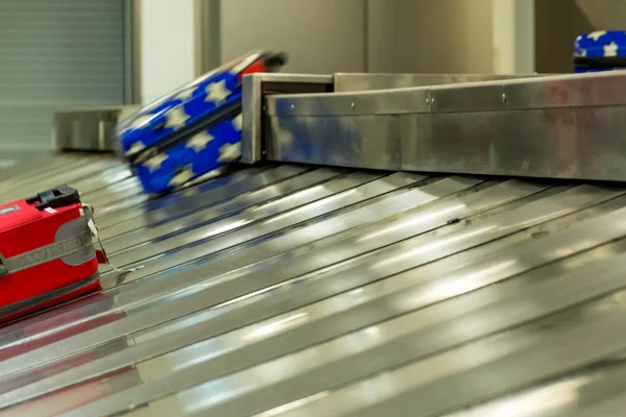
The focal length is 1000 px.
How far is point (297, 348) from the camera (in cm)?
198.3
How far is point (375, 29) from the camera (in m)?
4.568
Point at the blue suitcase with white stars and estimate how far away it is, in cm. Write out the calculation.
Pixel: (190, 127)
Opposite edges: (136, 173), (282, 54)
Apparent size = √((282 - 136)² + (173 - 54)²) = 188 px
Actual size ≈ 58.0 cm
Depth = focal length × actual size / apparent size = 1000 × 58.0 / 188 = 308.5 cm
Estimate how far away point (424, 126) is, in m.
2.569
